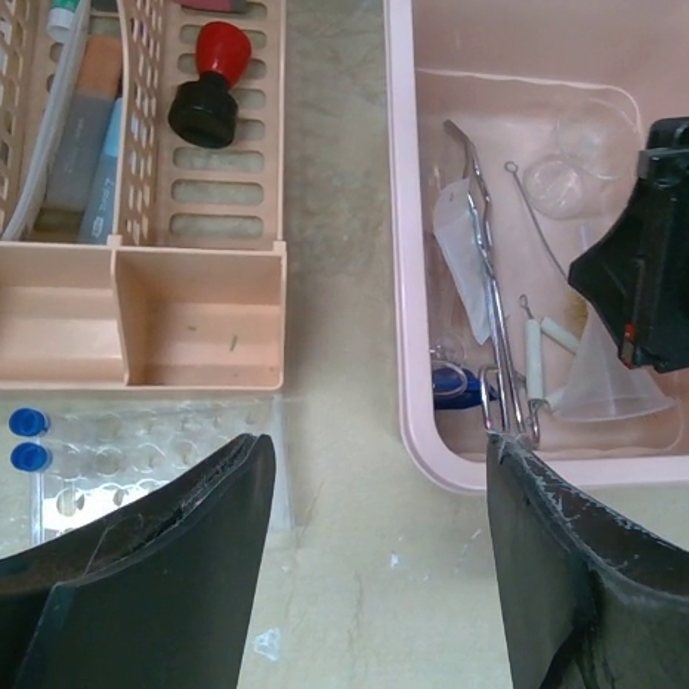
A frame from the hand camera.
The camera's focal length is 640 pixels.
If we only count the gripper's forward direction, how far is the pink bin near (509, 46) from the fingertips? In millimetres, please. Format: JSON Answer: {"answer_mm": 331}
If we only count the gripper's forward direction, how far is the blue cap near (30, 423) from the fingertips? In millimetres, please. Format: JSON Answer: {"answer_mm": 86}
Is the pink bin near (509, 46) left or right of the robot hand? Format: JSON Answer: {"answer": "right"}
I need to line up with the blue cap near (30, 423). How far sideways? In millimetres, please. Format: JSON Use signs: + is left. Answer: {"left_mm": 168}
